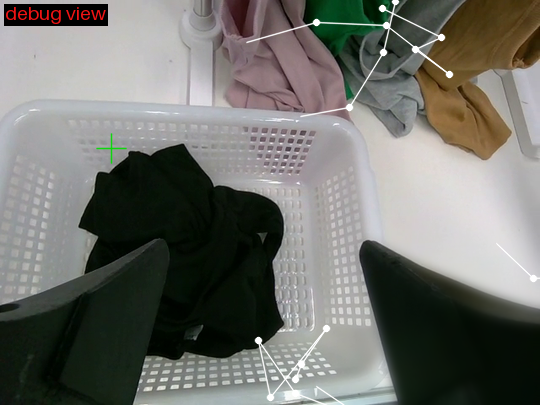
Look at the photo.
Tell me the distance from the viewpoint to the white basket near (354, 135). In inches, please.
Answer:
13.6 inches
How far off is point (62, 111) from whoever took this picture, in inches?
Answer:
11.8 inches
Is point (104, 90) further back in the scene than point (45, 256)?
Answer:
yes
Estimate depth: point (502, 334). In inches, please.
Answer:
2.4 inches
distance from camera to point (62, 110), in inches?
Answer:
11.8 inches
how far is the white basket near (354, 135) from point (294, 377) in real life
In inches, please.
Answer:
9.5 inches
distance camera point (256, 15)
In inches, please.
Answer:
11.5 inches
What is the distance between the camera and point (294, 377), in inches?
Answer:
11.1 inches
